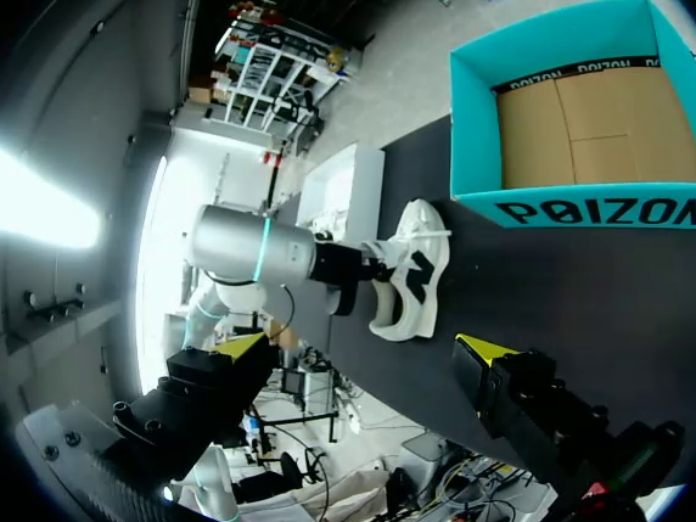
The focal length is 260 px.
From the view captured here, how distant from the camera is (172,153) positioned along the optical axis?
389.1 cm

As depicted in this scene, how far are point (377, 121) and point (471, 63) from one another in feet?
7.04

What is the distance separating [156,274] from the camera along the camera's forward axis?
12.544ft

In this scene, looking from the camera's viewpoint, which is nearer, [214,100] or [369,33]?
[369,33]

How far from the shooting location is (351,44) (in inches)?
105.36

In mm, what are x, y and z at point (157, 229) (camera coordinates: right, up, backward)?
(-3575, 533, -3836)

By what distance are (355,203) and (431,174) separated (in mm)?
207

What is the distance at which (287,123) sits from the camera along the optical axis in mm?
4700

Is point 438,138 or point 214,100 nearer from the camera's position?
point 438,138

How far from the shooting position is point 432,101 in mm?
1601

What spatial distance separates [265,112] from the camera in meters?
4.40

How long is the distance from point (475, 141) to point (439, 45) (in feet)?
6.96

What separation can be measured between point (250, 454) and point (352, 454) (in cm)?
95.2

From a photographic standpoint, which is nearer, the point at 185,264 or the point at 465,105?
the point at 465,105

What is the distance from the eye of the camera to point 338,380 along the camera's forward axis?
83.07 inches

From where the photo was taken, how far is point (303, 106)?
137.82 inches

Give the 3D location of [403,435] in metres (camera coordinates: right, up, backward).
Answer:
(0.351, -1.181, -1.423)
